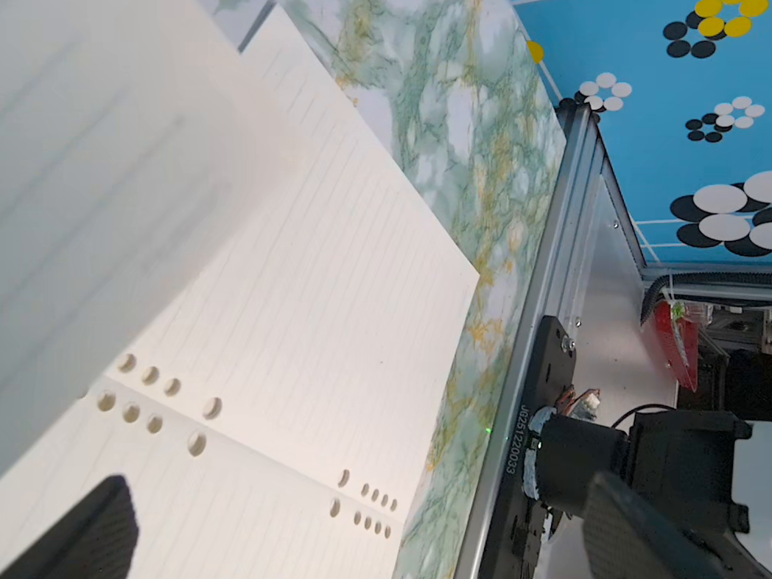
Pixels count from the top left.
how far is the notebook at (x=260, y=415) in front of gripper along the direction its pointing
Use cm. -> 8.4 cm.
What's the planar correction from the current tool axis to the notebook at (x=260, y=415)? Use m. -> Left: 0.036 m, down: 0.068 m.
